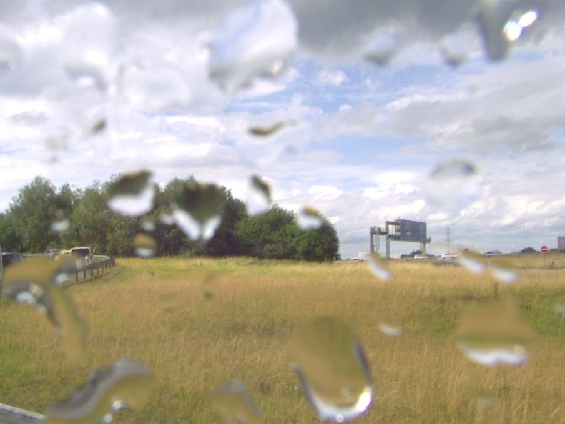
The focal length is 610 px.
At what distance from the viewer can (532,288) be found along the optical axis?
2761 centimetres

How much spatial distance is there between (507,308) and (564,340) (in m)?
5.58

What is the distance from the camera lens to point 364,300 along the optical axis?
2414 centimetres

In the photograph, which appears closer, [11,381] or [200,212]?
[11,381]

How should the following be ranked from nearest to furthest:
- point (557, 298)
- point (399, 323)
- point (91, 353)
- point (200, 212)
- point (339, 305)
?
point (91, 353), point (399, 323), point (339, 305), point (557, 298), point (200, 212)

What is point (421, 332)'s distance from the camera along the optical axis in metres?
18.9

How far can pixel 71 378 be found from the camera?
26.0 feet

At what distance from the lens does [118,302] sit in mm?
21328

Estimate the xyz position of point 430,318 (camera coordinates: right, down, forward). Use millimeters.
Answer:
(4840, 3430, 20842)

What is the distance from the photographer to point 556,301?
23558mm

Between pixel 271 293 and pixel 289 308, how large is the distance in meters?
5.09

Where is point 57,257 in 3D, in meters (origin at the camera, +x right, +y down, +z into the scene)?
(-23.21, 4.46, 60.95)

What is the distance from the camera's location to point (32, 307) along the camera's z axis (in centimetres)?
1988

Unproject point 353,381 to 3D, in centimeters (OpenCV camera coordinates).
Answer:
(103, 241, 906)

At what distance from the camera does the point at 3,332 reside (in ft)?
43.3

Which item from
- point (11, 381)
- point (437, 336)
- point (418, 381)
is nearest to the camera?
point (11, 381)

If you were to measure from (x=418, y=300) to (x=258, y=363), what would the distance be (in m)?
15.0

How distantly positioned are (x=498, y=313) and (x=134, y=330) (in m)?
13.7

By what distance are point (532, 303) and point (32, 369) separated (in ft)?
67.6

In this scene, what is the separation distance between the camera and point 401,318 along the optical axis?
20.6 m

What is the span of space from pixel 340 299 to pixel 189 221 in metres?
55.8

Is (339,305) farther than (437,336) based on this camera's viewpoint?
Yes
